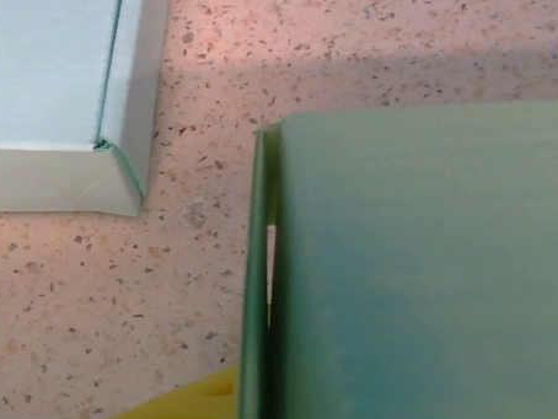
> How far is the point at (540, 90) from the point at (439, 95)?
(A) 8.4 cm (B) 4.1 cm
B
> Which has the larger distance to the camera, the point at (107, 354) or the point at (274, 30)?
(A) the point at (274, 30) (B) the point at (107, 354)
A
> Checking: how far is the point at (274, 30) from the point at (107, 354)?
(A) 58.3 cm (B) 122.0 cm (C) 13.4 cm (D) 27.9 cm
C
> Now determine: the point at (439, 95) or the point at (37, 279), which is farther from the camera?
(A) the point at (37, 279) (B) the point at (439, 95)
B
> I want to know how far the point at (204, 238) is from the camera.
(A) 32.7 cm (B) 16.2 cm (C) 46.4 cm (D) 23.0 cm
B
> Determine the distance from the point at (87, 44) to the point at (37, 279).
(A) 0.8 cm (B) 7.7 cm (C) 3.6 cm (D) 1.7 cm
B
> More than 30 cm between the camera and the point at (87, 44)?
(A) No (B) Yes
A
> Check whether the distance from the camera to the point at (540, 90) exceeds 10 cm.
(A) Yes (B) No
A
